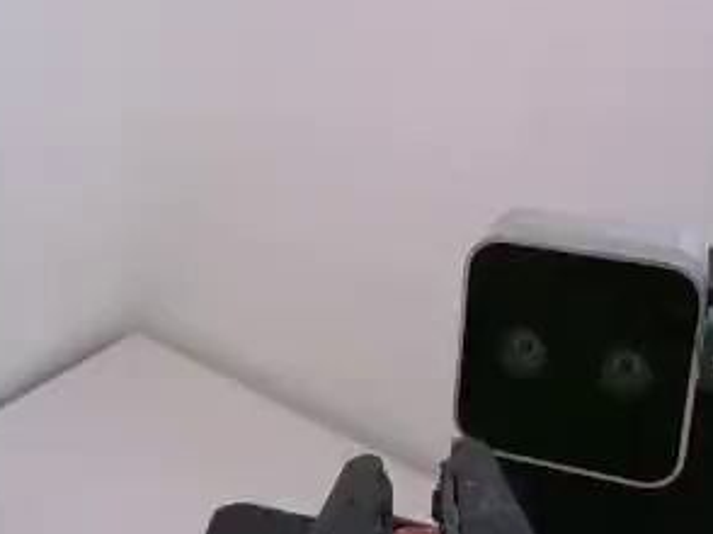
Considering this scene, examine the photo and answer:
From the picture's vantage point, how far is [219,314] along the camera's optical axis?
1026 mm

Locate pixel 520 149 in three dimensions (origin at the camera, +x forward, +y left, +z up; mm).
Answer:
(898, -157, 113)

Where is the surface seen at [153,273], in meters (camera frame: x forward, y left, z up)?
(1.036, 0.215, -0.005)

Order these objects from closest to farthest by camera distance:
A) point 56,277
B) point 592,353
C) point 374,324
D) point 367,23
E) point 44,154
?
point 592,353, point 44,154, point 56,277, point 367,23, point 374,324

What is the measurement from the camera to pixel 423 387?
975 mm

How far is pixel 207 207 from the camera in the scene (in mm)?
1001

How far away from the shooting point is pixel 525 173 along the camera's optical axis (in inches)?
35.49

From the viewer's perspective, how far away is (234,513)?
0.181 m

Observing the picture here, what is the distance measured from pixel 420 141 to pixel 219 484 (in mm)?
364

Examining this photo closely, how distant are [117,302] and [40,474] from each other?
25.5 cm

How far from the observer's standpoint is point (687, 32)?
83.3cm

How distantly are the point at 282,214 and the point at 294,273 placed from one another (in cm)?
6.2

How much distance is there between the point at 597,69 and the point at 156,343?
542 millimetres

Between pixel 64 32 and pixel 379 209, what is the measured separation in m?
0.364

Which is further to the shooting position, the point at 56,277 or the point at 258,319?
the point at 258,319

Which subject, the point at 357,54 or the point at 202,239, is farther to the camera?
the point at 202,239

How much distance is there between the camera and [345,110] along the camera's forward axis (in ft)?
3.074

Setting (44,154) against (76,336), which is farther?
(76,336)

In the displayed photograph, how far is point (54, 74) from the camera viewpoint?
2.347 ft

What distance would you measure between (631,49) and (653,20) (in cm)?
3.3

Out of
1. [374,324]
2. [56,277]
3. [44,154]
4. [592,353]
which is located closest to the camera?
[592,353]

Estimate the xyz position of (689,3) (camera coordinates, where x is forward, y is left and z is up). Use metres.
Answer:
(0.827, -0.304, 0.239)

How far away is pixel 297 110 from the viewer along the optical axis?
0.951m
